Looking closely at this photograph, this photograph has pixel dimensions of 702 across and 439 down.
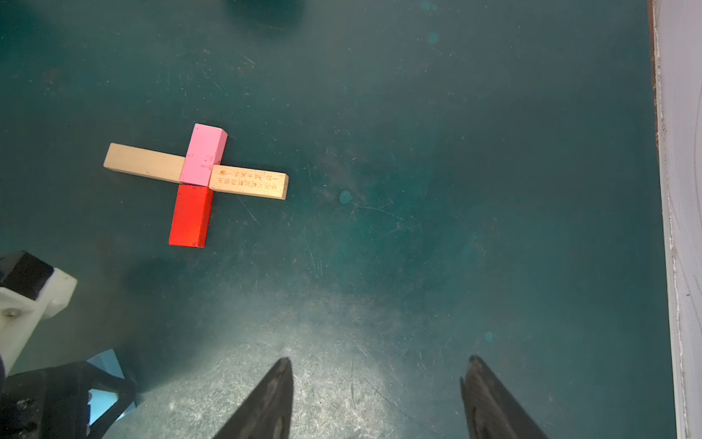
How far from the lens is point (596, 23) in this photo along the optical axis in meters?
0.36

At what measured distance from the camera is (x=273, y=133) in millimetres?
335

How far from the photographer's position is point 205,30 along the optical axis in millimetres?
355

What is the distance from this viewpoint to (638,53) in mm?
358

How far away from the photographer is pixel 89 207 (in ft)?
1.05

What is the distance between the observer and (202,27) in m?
0.35

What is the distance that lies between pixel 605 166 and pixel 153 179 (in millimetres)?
535

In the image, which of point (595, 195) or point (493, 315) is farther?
point (595, 195)

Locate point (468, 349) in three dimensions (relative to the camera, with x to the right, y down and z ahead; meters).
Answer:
(0.129, 0.132, 0.302)

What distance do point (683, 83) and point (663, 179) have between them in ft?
0.42

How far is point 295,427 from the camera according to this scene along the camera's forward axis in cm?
29.0

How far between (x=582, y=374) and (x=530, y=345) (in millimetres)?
65

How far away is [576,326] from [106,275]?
512 mm

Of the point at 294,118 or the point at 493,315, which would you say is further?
the point at 294,118

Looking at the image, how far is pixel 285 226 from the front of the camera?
12.57 inches

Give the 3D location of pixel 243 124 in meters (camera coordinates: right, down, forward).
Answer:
(-0.124, -0.103, 0.337)

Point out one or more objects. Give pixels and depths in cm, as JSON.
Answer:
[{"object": "teal mat", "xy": [443, 142], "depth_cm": 33.6}]
